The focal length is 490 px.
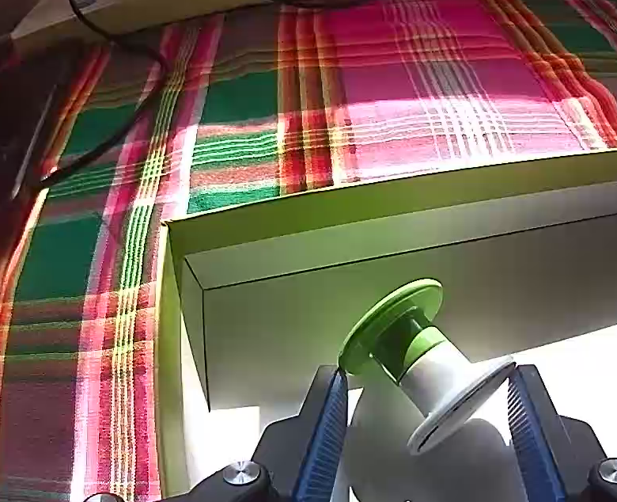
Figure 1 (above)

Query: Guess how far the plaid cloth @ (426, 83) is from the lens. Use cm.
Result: From where the picture was taken, the plaid cloth @ (426, 83) is about 21.4 centimetres away.
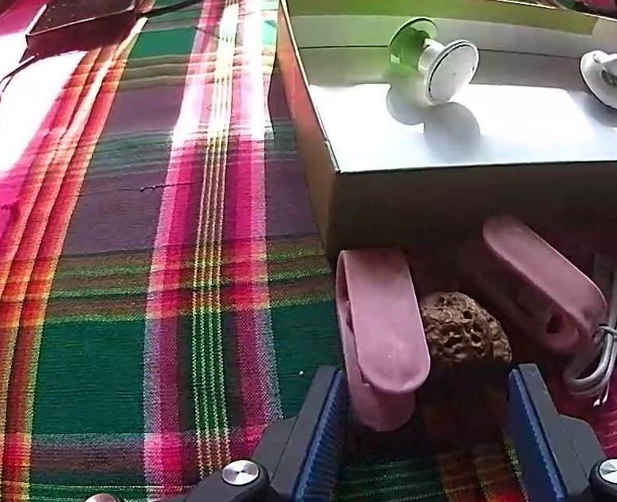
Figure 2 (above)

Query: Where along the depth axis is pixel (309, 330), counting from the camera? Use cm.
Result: Seen from the camera, pixel (309, 330) lies at a depth of 14.3 centimetres.
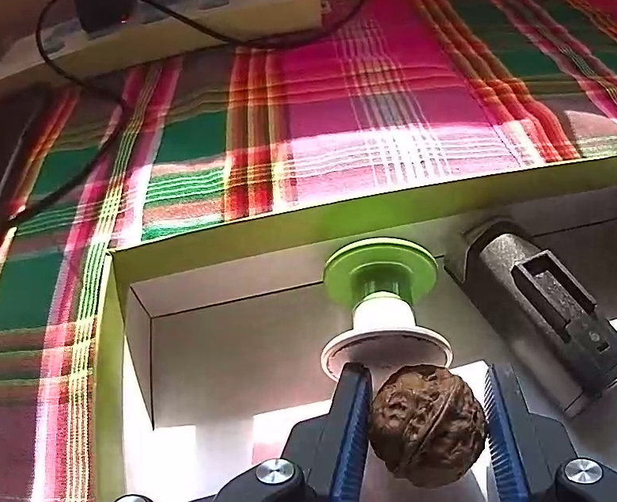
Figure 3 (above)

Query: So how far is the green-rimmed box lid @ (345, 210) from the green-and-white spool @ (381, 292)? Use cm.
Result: The distance of the green-rimmed box lid @ (345, 210) from the green-and-white spool @ (381, 292) is about 2.7 centimetres.
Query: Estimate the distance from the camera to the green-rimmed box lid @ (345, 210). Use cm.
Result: As far as I can tell, the green-rimmed box lid @ (345, 210) is 14.4 centimetres from the camera.
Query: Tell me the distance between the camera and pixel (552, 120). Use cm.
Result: Pixel (552, 120) sits 21.2 centimetres from the camera.
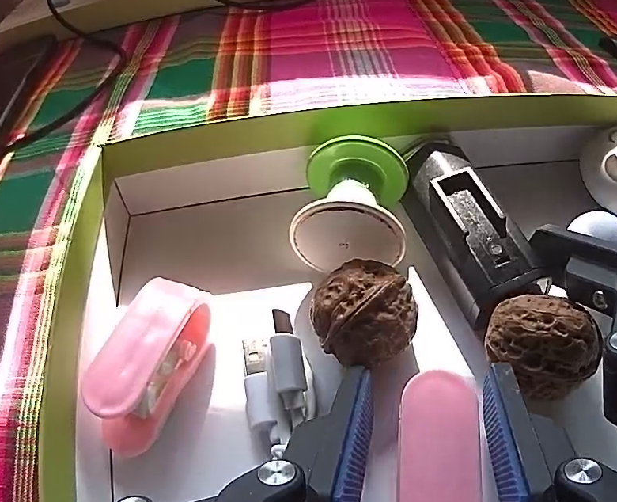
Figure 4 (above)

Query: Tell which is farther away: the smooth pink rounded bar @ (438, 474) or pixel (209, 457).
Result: Between the smooth pink rounded bar @ (438, 474) and pixel (209, 457), the more distant from the lens is pixel (209, 457).
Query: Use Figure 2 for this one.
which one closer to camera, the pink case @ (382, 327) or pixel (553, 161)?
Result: Of pixel (553, 161) and the pink case @ (382, 327), the one nearer the lens is the pink case @ (382, 327).
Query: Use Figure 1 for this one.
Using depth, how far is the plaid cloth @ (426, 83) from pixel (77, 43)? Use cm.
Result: The straight-line distance between the plaid cloth @ (426, 83) and pixel (77, 43) is 22.7 centimetres.
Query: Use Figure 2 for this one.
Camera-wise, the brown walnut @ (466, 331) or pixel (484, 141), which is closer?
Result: Measured from the camera, the closer of the brown walnut @ (466, 331) and pixel (484, 141) is the brown walnut @ (466, 331).
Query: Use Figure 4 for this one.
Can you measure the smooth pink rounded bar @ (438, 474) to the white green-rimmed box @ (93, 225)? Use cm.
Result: The smooth pink rounded bar @ (438, 474) and the white green-rimmed box @ (93, 225) are 12.2 centimetres apart.
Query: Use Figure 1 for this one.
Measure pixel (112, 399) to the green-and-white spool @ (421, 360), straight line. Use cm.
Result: Straight-line distance, pixel (112, 399) to the green-and-white spool @ (421, 360): 9.9 centimetres.
